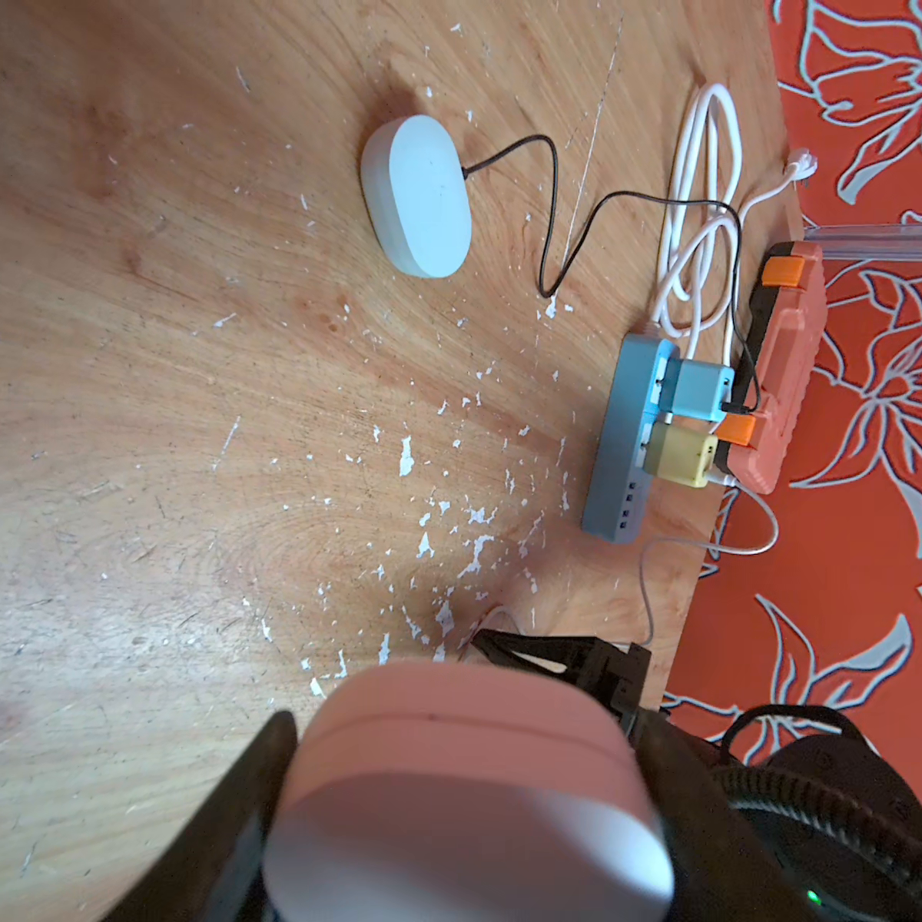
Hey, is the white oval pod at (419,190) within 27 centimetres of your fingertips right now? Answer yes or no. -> yes
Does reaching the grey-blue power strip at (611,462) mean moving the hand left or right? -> right
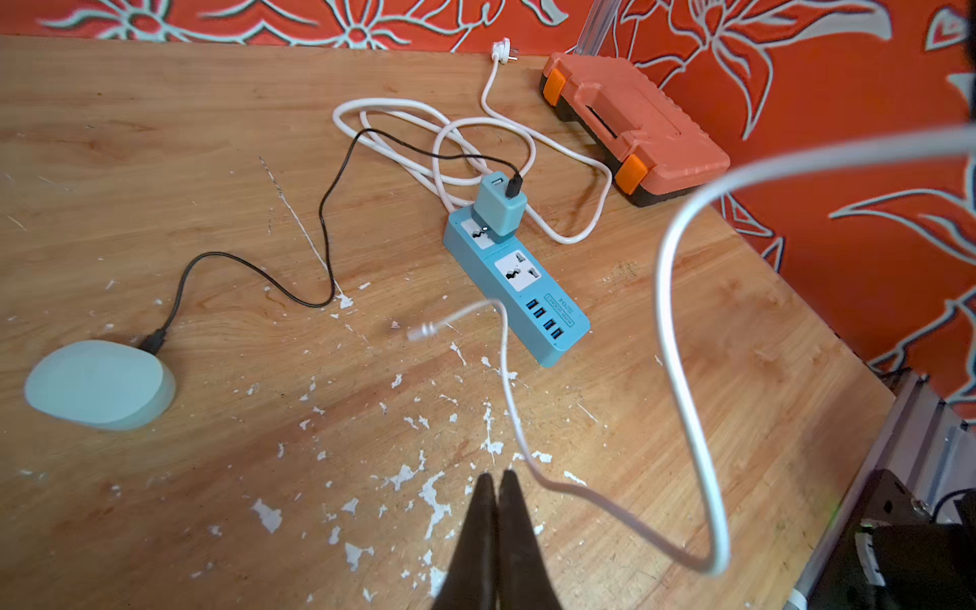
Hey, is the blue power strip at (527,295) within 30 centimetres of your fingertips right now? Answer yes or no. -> yes
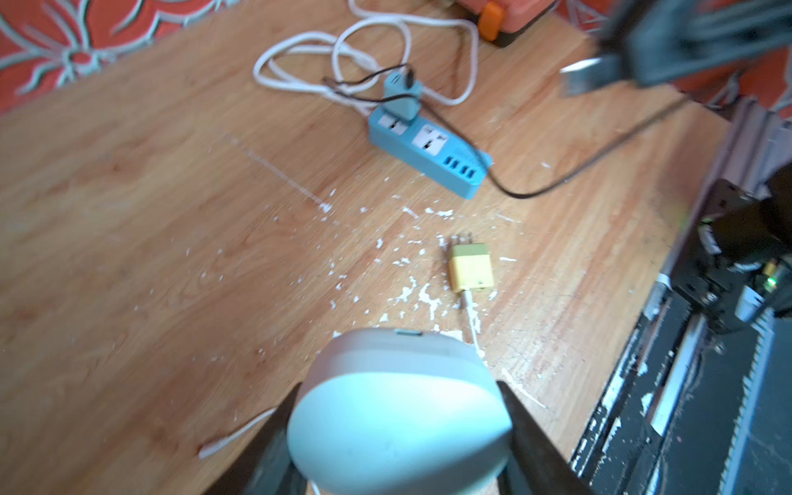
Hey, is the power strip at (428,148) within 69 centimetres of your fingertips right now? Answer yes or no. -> yes
